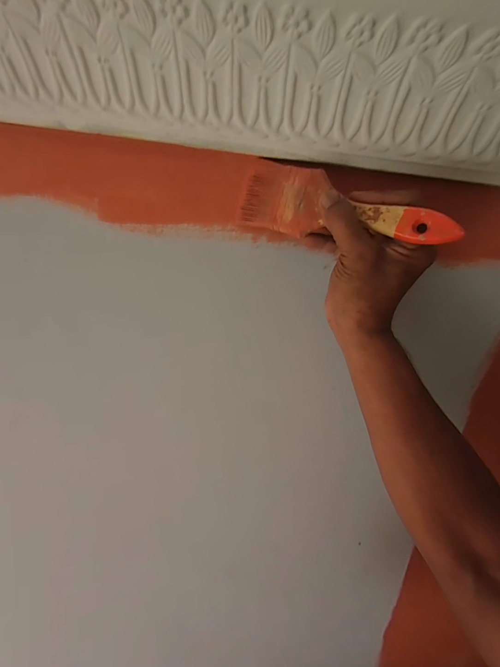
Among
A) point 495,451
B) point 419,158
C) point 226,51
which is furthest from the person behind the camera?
point 495,451

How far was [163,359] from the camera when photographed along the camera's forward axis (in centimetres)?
65.2

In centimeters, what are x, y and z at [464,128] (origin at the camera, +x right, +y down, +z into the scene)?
(18.7, -17.9, 27.9)

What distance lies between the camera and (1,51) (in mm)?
283

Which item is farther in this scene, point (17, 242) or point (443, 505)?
point (17, 242)

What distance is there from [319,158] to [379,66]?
8.1 centimetres

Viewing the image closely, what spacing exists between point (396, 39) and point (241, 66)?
12.0 cm

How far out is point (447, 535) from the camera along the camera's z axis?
0.28 meters

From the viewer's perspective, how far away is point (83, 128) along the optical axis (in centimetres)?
32.6

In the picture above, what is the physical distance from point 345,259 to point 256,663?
757 millimetres

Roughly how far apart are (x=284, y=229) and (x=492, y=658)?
1.288ft

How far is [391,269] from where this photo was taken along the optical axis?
0.863ft

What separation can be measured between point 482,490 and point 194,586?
0.60 metres

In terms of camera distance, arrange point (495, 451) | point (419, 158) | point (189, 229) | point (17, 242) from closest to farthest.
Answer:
point (419, 158) → point (189, 229) → point (17, 242) → point (495, 451)

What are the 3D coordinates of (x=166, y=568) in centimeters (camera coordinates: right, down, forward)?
(-16.5, 46.5, 63.3)

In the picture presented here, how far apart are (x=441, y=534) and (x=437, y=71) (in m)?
0.38

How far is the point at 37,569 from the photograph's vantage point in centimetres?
61.9

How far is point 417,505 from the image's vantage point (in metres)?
0.29

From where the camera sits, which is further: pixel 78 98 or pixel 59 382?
pixel 59 382

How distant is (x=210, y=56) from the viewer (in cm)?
26.5

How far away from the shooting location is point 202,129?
1.020 feet

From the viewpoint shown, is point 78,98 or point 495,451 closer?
point 78,98

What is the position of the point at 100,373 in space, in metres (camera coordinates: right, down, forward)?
(-0.302, 0.081, 0.648)
